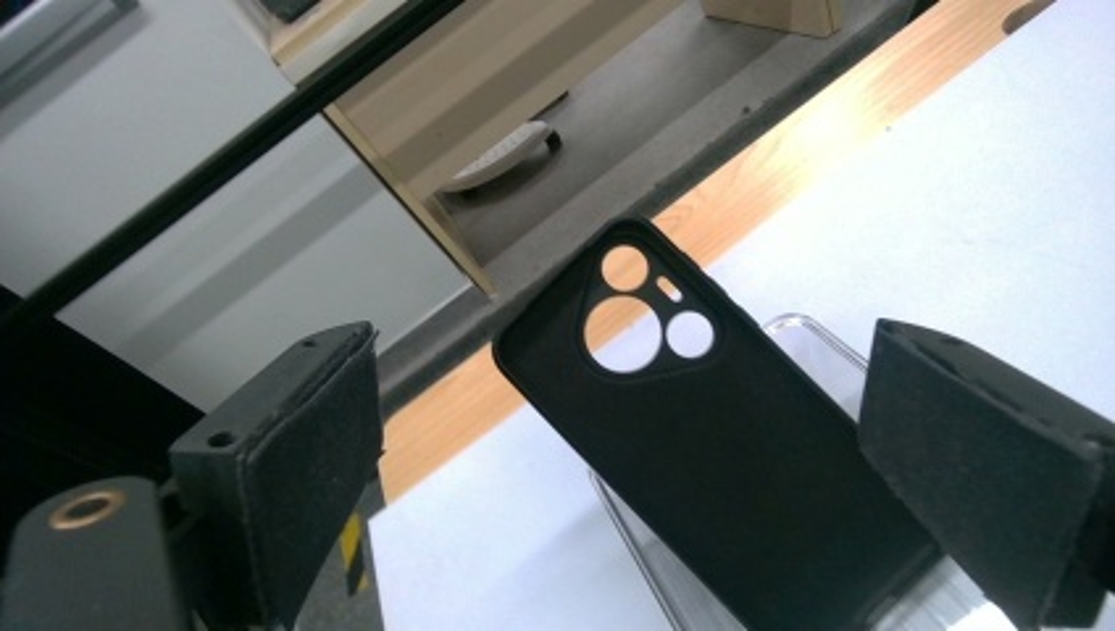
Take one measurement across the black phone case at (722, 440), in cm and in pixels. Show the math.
Actual size ≈ 7.8 cm
Edges: (642, 519), (797, 368)
Size in pixels = √((797 - 642)² + (519 - 368)²) = 216 px
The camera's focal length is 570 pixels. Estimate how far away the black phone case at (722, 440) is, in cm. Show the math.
Depth = focal length · actual size / size in pixels = 570 · 7.8 / 216 = 20.6 cm
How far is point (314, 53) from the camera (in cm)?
107.8
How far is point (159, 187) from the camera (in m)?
1.088
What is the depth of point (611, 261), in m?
0.433
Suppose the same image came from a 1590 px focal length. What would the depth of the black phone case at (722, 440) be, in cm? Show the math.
Depth = focal length · actual size / size in pixels = 1590 · 7.8 / 216 = 57.4 cm
